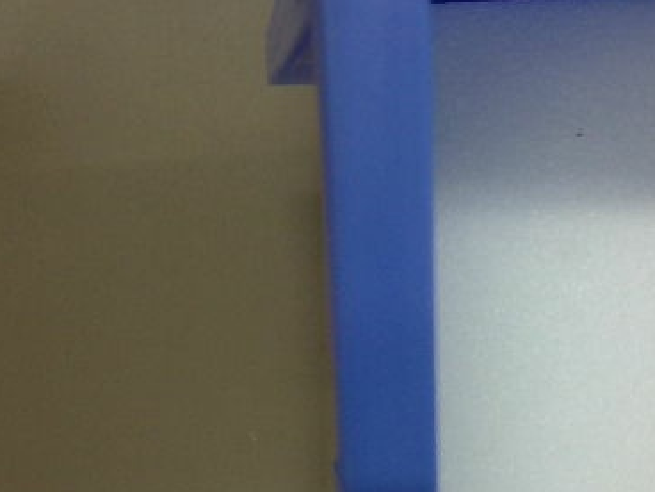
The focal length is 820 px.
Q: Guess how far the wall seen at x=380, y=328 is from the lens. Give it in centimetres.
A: 10.3
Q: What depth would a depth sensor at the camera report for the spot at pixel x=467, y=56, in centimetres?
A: 30.5
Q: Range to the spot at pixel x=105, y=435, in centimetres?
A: 32.7
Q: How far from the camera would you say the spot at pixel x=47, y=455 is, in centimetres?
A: 32.9
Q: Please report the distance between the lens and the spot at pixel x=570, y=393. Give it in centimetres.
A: 31.9
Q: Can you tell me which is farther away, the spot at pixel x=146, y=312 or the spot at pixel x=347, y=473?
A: spot at pixel x=146, y=312
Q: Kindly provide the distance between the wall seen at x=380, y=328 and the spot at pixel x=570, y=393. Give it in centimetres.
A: 23.9
